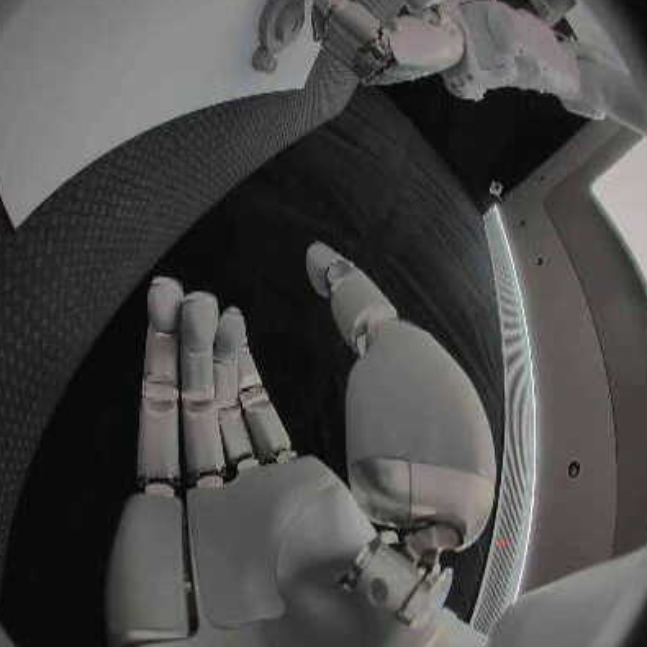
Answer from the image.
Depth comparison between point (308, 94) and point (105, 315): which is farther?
point (308, 94)
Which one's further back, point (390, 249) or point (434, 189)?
point (434, 189)
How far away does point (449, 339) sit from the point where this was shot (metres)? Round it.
1.14
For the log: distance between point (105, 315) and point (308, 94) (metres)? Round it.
0.42
